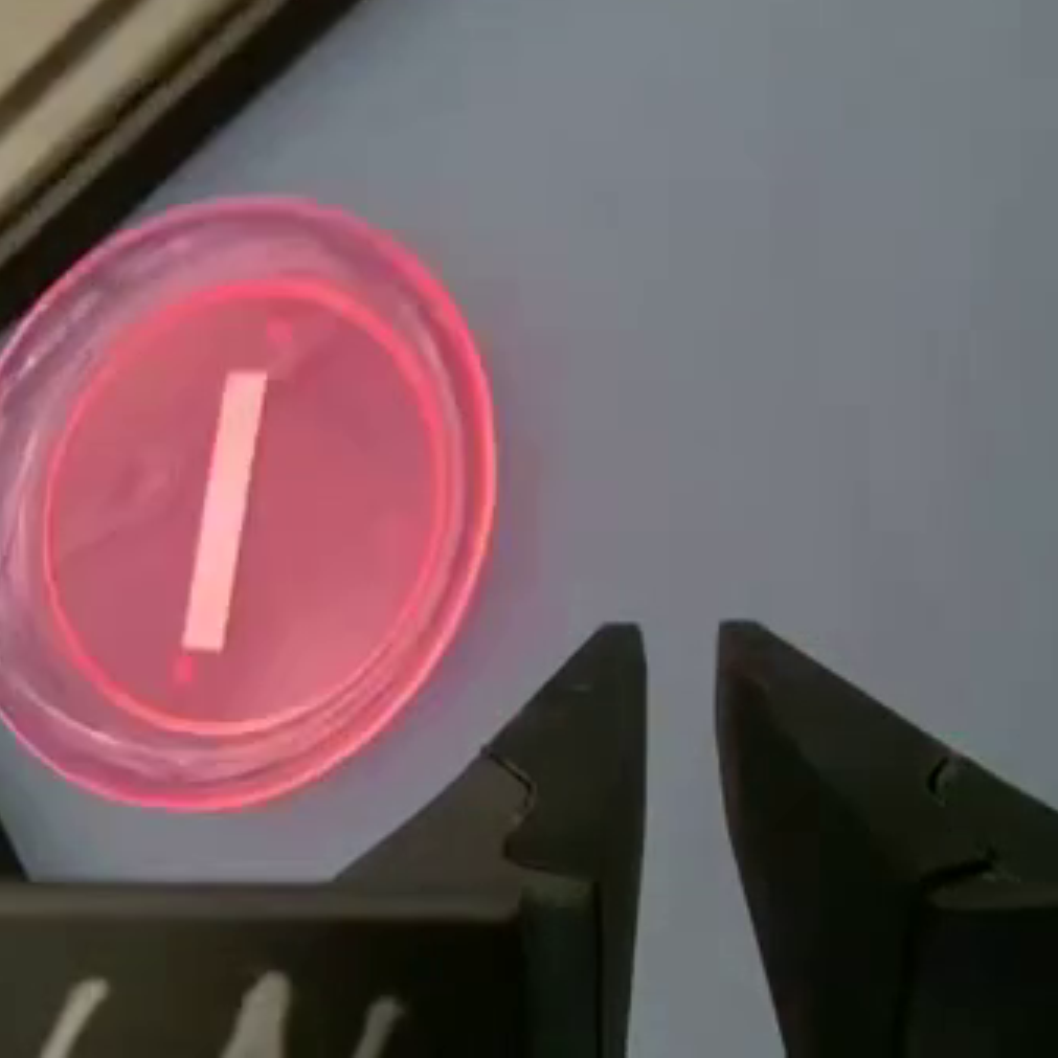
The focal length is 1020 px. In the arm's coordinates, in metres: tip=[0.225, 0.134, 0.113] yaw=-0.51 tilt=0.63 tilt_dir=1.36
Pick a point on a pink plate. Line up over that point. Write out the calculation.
Pink plate: at (221, 507)
Where the gripper would land: (740, 720)
Gap right in the picture ≈ -0.133 m
Gap up in the picture ≈ 0.056 m
Picture right, in the arm's axes = (cos(yaw), sin(yaw)) = (cos(-0.51), sin(-0.51)) = (0.873, -0.488)
Picture up, in the arm's axes = (-sin(yaw), cos(yaw)) = (0.488, 0.873)
Move = gap right · picture right + gap up · picture up = -0.133 · (0.873, -0.488) + 0.056 · (0.488, 0.873) = (-0.089, 0.114) m
Goal = tip + move = (0.225, 0.134) + (-0.089, 0.114) = (0.136, 0.248) m
Length of the move = √((-0.089)² + 0.114²) = 0.145 m
Already lined up (within 0.02 m)? 0.145 ≥ 0.02, so no
